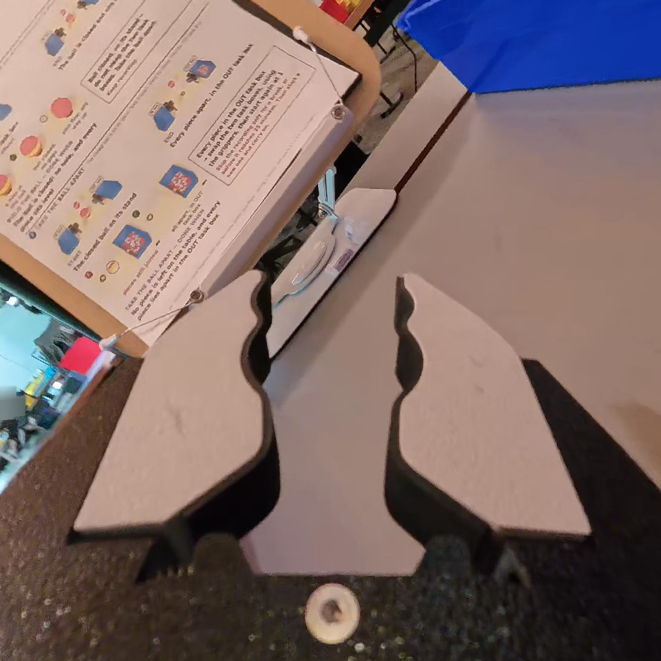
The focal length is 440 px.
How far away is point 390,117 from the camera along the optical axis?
3363mm

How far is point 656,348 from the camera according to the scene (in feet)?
0.530

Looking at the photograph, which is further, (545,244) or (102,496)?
(545,244)

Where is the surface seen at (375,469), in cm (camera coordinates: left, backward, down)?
(-2.5, -24.1, 7.5)

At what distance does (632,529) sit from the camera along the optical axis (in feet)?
0.203

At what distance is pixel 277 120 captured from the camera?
1.191 feet

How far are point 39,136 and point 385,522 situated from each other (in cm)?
41.4

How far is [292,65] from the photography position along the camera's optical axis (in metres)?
0.368

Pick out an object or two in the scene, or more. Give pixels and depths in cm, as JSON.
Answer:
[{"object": "table", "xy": [632, 244], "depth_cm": 19.4}]

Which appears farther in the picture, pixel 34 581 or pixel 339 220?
pixel 339 220

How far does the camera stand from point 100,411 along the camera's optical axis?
3.17 inches

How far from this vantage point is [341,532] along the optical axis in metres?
0.234

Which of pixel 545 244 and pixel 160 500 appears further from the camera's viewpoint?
pixel 545 244

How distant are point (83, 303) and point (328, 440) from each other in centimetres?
23.7

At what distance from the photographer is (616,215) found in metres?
0.210

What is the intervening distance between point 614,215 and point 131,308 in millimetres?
337

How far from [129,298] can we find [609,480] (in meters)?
0.360

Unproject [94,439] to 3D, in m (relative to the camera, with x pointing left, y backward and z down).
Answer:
(0.040, -0.075, 0.018)
